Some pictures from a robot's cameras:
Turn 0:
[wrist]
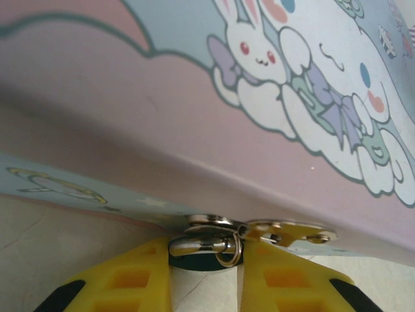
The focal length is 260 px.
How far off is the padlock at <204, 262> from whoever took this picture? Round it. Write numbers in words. Eight centimetres.
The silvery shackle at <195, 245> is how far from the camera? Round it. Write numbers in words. Seven centimetres.
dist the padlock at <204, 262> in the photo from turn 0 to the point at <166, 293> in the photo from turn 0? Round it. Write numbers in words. Two centimetres.
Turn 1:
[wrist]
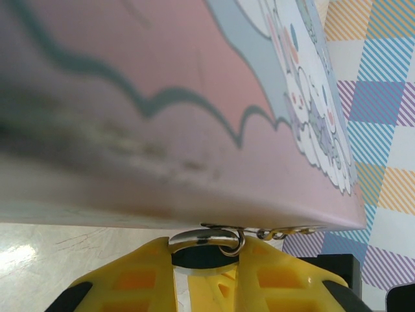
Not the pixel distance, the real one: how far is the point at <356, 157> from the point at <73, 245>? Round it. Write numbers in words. Sixty centimetres.
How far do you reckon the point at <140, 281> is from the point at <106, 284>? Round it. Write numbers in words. One centimetre.
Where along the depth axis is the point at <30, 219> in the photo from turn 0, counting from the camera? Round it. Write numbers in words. Eight centimetres.
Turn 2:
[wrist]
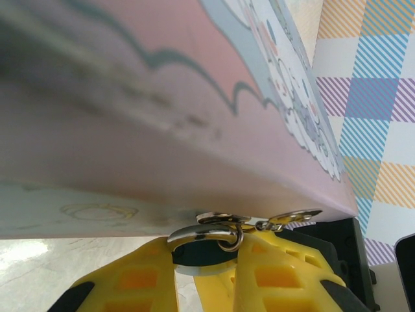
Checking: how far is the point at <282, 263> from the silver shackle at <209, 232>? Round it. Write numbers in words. Two centimetres.
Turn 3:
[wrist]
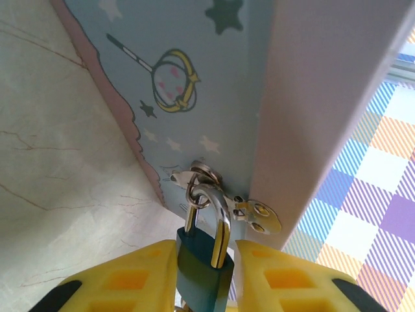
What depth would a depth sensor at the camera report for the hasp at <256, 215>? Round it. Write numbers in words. Ten centimetres.
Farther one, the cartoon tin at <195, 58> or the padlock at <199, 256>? The padlock.
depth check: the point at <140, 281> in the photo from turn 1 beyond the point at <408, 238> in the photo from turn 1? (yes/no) No.
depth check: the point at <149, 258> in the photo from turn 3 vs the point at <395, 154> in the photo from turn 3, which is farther The point at <395, 154> in the photo from turn 3.
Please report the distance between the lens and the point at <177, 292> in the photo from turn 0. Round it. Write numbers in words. Ten centimetres.
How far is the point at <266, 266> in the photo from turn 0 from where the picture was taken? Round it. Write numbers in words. Seven centimetres.
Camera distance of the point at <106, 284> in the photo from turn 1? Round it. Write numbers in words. Six centimetres.
